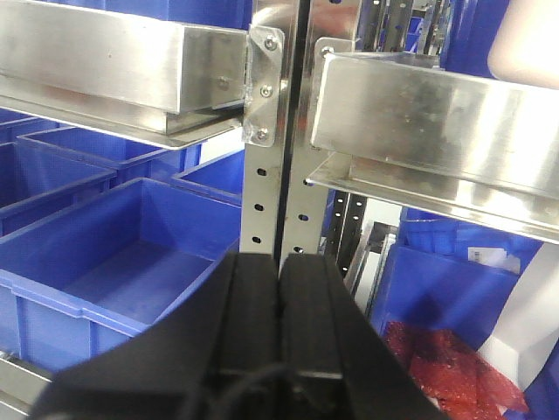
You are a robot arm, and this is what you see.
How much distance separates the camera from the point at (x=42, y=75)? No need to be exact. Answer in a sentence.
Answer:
From the viewpoint of this photo, the point at (x=42, y=75) is 39 cm away.
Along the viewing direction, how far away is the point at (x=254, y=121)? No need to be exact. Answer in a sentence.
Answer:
The z-distance from the camera to the point at (x=254, y=121) is 42 cm.
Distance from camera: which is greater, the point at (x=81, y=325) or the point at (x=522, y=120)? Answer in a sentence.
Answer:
Between the point at (x=522, y=120) and the point at (x=81, y=325), the one that lies farther from the camera is the point at (x=81, y=325).
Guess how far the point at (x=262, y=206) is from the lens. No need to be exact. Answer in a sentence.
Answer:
The point at (x=262, y=206) is at a depth of 50 cm.
